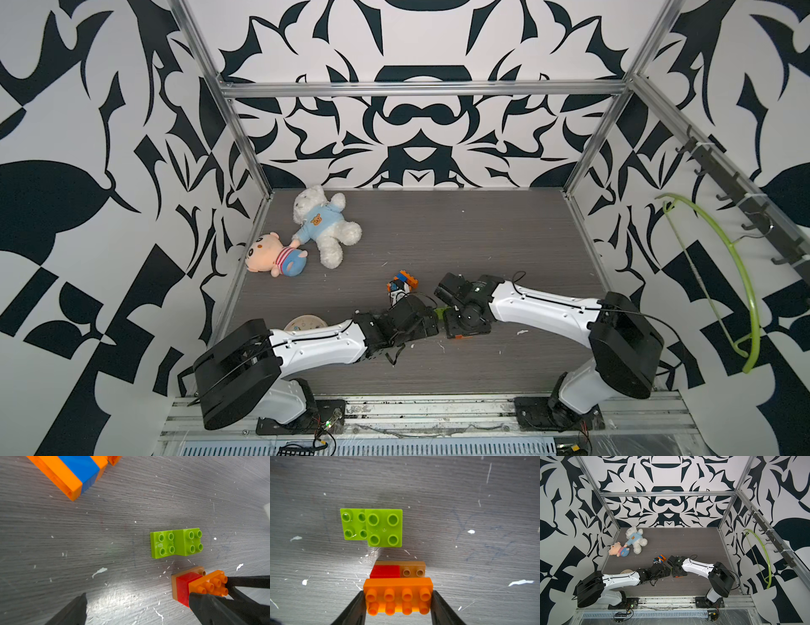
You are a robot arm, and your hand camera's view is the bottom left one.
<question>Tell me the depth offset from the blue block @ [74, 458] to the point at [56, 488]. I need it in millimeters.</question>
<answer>22 mm.</answer>
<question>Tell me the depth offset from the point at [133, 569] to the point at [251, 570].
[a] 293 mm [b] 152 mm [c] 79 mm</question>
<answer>[b]</answer>
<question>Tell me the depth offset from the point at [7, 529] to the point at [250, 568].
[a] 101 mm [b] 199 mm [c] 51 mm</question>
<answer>[b]</answer>
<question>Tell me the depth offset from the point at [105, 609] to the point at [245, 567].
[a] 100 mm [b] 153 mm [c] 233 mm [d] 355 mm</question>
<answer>[b]</answer>
